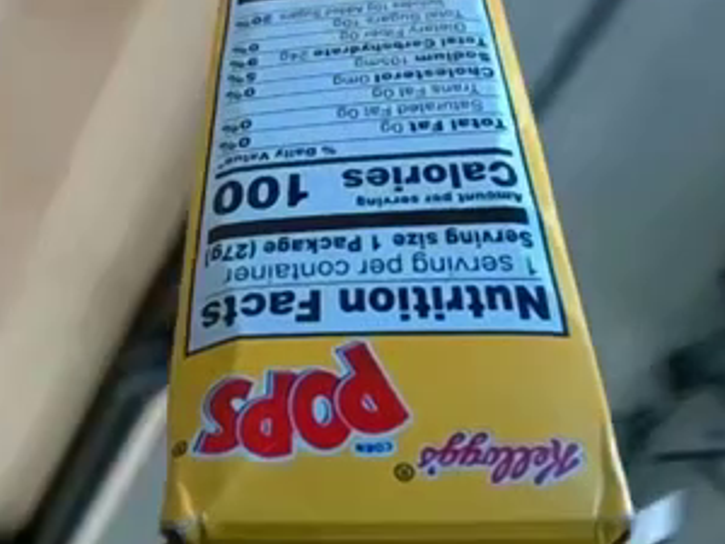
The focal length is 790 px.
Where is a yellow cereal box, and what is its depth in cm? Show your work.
Pixel: (395, 453)
Opposite edges: (175, 372), (598, 372)
Size in the image = 598 − 175 = 423 px
True size ≈ 3.9 cm
Distance = focal length × true size / size in the image = 790 × 3.9 / 423 = 7.3 cm
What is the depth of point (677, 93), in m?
1.75
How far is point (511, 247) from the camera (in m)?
0.08
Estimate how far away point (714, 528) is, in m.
3.27
